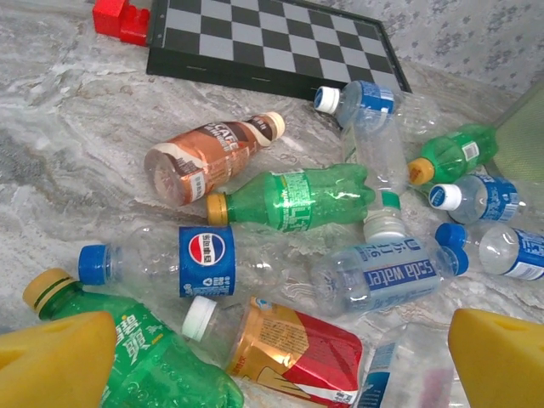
Q1. Is point (490, 392) nearer to the point the photo was taken from than the green bottle near (149, 370)?
A1. Yes.

Q2. From the camera's viewpoint, is point (327, 262) closer in than point (310, 138)?
A2. Yes.

Q3. Estimate how far from the lens point (379, 252) is. Answer in millimeters. A rough figure will do. Tell me briefly.
A3. 293 millimeters from the camera.

Q4. Need depth of point (87, 327) from the camera. Answer in millimeters. A rough figure will do. Tell me briefly.
A4. About 81 millimeters from the camera.

